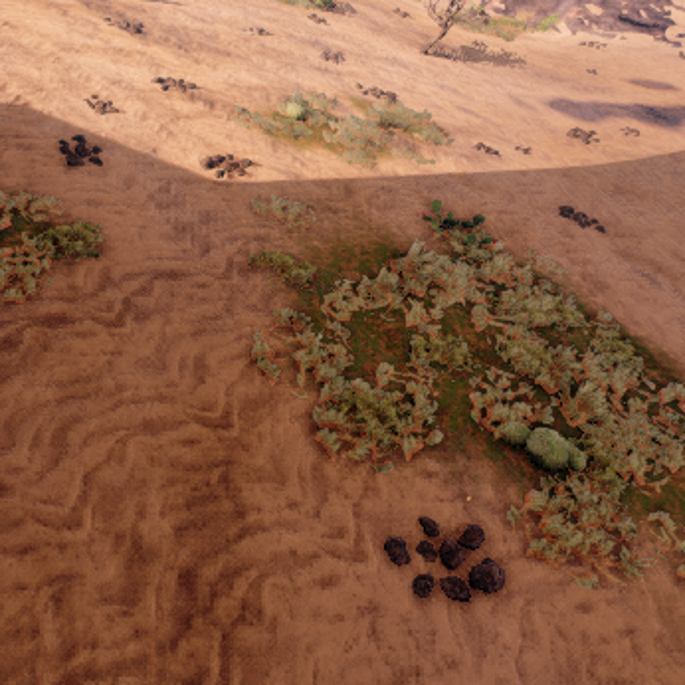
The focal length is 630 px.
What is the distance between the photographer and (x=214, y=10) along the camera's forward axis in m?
14.0

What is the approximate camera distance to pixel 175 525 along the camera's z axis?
439 cm

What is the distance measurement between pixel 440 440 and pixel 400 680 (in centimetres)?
199

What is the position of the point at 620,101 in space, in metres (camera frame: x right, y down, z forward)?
(7.03, -6.24, 16.36)

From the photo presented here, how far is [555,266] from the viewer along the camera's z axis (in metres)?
9.14

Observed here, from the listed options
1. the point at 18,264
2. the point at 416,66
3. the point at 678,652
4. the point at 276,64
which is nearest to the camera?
the point at 678,652

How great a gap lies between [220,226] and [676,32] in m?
20.4

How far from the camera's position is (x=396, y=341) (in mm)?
6718

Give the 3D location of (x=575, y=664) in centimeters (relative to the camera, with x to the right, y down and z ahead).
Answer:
(152, 211, 482)

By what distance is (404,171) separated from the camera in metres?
10.1

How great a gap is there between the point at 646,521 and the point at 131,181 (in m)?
6.33

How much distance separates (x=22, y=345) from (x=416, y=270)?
4.44 meters

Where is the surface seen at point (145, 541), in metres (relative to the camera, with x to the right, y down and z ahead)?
(-1.30, 1.26, 4.21)

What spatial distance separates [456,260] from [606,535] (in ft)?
12.3

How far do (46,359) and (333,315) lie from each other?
289cm

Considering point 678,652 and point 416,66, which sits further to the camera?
point 416,66

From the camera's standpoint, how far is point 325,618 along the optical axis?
14.2 ft

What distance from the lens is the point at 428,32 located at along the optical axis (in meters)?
18.4

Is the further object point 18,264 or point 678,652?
point 18,264

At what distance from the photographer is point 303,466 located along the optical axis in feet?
16.9

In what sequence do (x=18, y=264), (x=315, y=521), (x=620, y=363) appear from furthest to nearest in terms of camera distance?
(x=620, y=363) > (x=18, y=264) > (x=315, y=521)

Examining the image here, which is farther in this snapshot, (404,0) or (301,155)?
(404,0)

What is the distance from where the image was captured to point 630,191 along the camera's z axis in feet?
40.3
